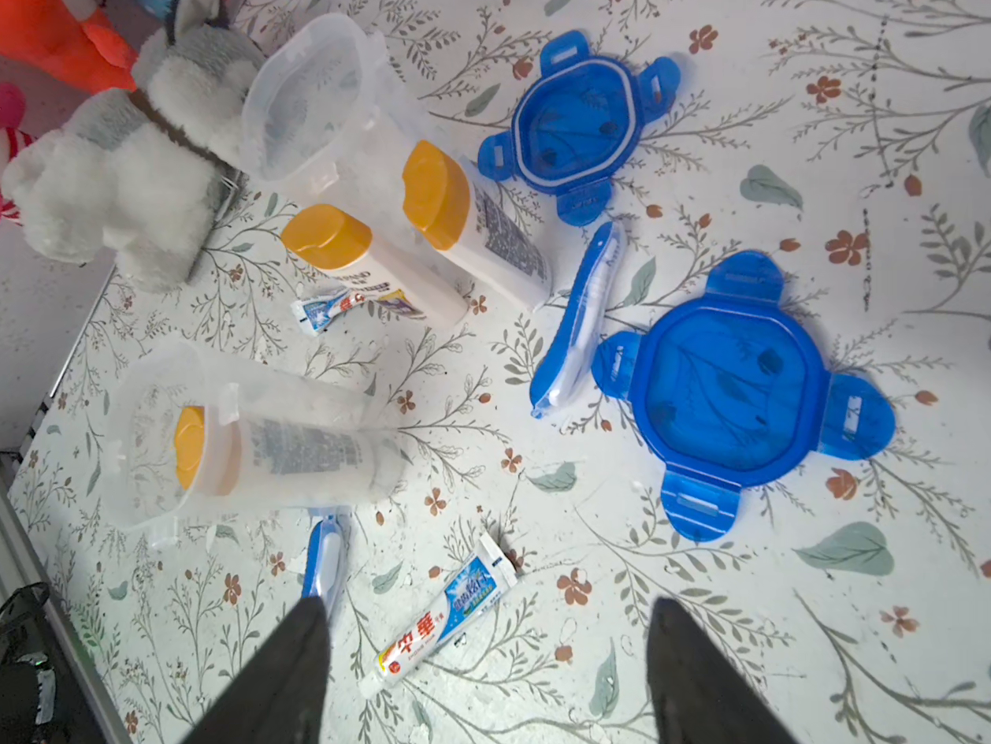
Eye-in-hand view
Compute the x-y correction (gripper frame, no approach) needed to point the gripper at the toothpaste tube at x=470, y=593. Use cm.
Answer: 1.1 centimeters left / 15.9 centimeters down
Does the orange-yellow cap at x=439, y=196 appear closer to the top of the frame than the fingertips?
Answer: Yes
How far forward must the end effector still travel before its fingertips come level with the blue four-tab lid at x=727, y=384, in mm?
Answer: 156 millimeters
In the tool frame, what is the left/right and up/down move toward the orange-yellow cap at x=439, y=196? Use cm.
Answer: 2.2 centimeters left / 3.6 centimeters up
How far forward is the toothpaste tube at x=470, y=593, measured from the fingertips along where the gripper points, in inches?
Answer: 5.3 inches
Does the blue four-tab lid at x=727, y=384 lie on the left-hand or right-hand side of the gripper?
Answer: Right
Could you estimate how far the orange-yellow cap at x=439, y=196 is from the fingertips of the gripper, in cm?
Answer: 16.1 centimeters
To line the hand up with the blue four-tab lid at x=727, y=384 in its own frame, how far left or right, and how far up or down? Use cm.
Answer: 11.4 centimeters right / 4.8 centimeters down
